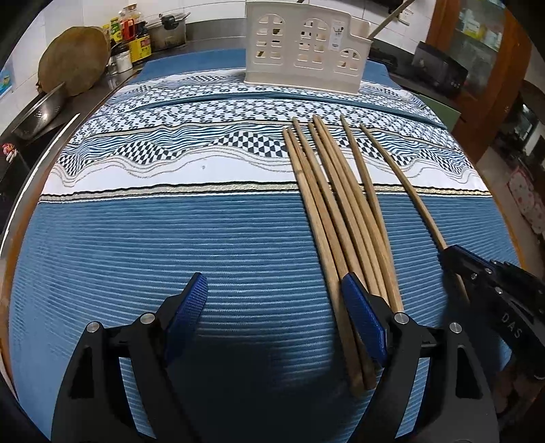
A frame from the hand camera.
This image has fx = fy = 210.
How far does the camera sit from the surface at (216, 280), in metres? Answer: Approx. 0.124 metres.
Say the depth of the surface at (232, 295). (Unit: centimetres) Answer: Approx. 12.0 centimetres.
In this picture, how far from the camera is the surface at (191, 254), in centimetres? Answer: Approx. 13.1 centimetres.
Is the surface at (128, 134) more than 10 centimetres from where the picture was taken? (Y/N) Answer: Y.
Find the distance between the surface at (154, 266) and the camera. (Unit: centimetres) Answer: Approx. 12.4 centimetres.
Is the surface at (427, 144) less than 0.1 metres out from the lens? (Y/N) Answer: N.
